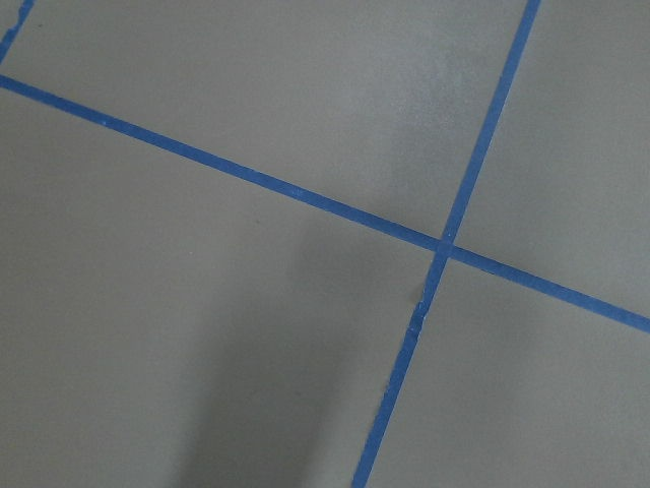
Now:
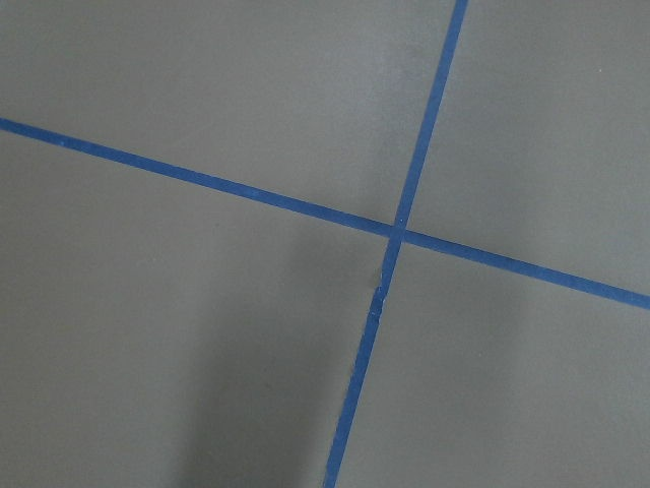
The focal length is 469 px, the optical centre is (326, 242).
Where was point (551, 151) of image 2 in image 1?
[613, 177]
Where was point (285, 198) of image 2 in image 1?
[330, 201]
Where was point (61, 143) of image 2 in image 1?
[102, 123]
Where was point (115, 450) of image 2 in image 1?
[136, 445]
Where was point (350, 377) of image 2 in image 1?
[383, 393]
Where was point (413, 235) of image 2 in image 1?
[461, 252]
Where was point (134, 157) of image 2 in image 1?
[177, 144]
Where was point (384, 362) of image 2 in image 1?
[419, 381]
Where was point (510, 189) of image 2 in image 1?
[566, 212]
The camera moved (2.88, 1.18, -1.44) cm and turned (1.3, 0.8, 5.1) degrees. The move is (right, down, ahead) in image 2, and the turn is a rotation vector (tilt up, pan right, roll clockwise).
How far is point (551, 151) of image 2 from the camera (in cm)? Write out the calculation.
Match in image 1: (613, 177)
Lens distortion: small
Without the rotation = (613, 177) rotated by (-1.3, -0.8, -5.1) degrees = (597, 164)
Disparity in x = 597 − 551 = 46 px
Pixels from centre = 597 − 326 = 271 px
Depth = (focal length × move right − pixels from centre × move ahead) ÷ disparity = (469 × 2.88 − 271 × (-1.44)) ÷ 46 = (1350.72 − (-390.24)) ÷ 46 = 1740.96 ÷ 46 = 37.8 cm
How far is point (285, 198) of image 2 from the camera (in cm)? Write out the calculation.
Match in image 1: (330, 201)
Lens distortion: small
Without the rotation = (330, 201) rotated by (-1.3, -0.8, -5.1) degrees = (320, 212)
Disparity in x = 320 − 285 = 35 px
Pixels from centre = 320 − 326 = -6 px
Depth = (focal length × move right − pixels from centre × move ahead) ÷ disparity = (469 × 2.88 − (-6) × (-1.44)) ÷ 35 = (1350.72 − 8.64) ÷ 35 = 1342.08 ÷ 35 = 38.3 cm
